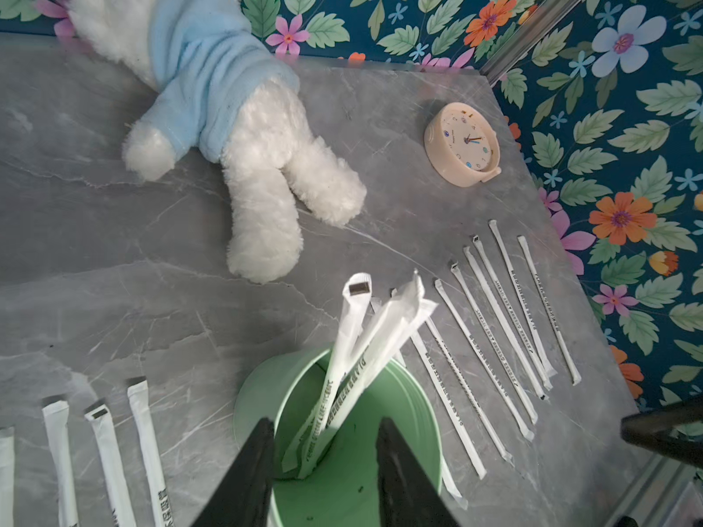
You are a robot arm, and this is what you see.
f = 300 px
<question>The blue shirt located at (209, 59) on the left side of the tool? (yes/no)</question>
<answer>Yes</answer>
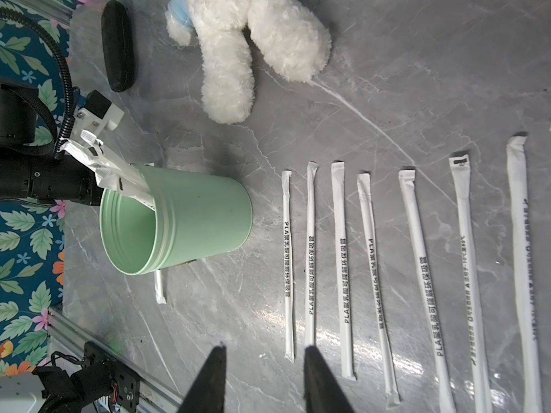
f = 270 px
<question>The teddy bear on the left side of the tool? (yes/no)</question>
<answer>Yes</answer>
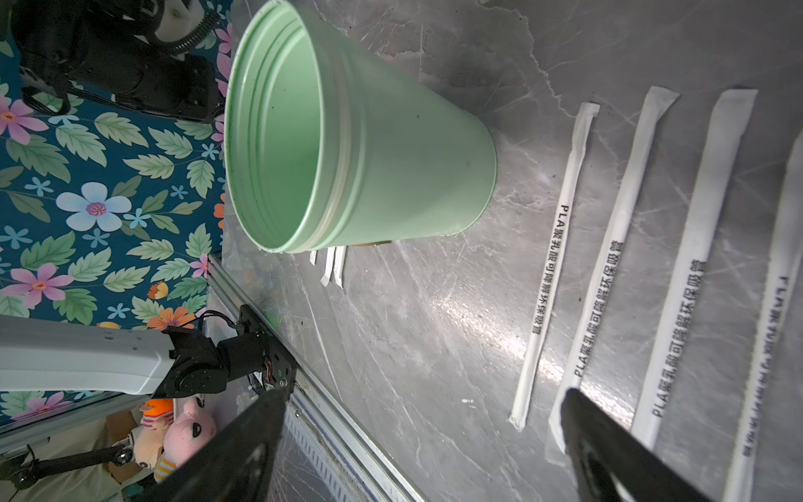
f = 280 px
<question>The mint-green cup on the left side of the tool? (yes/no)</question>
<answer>Yes</answer>
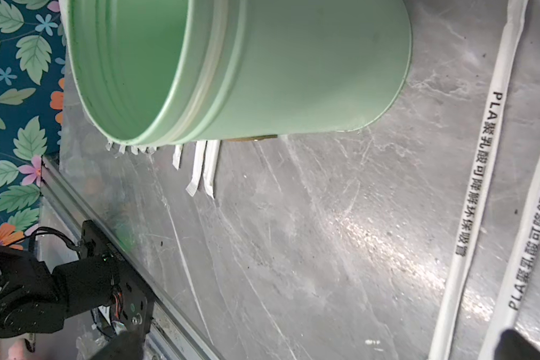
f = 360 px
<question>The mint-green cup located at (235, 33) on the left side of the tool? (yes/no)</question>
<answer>Yes</answer>
